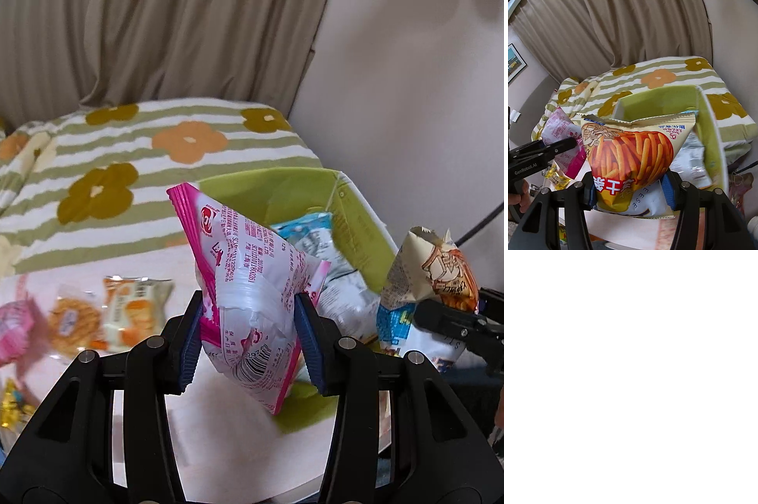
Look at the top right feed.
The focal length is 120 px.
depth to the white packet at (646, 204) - 3 in
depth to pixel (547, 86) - 52 in
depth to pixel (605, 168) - 3 in
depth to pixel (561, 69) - 52 in
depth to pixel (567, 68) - 53 in
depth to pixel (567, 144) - 5 in
